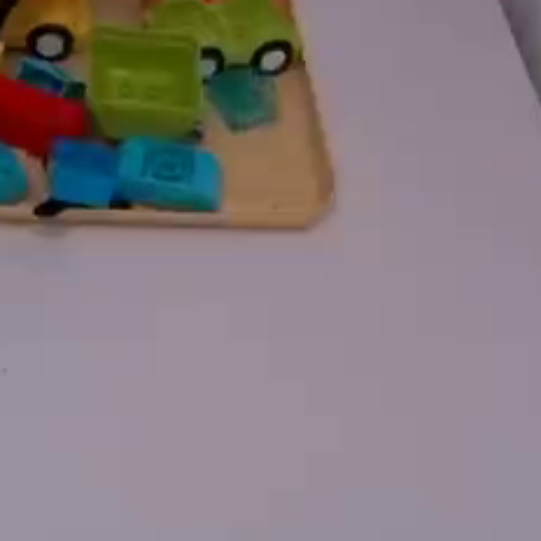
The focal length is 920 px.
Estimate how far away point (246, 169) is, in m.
0.545
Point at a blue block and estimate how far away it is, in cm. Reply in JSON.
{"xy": [166, 176], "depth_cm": 50.3}
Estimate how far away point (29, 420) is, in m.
0.425
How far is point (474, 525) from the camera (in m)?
0.433
